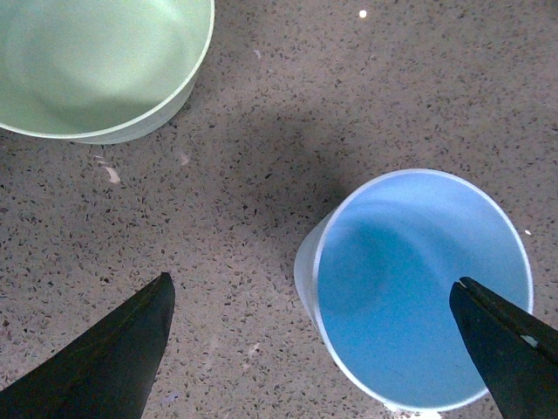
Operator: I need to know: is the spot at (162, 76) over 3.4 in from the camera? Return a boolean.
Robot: True
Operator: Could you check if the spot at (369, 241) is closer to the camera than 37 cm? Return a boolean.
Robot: True
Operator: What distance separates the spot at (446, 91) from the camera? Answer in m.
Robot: Roughly 0.220 m from the viewpoint.
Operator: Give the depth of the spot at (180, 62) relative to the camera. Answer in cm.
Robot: Close to 17.8 cm.
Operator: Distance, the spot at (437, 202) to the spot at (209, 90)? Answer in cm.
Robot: 13.4 cm
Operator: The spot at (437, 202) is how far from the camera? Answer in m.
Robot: Looks like 0.134 m.
